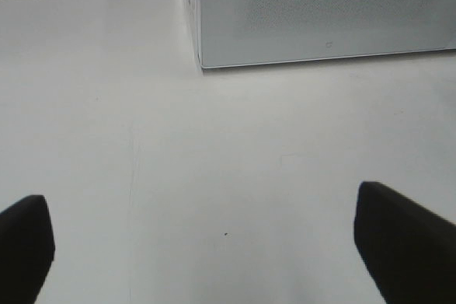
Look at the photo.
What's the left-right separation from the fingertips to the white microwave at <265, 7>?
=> Right by 0.078m
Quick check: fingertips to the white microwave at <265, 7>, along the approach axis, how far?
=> Approx. 0.385m
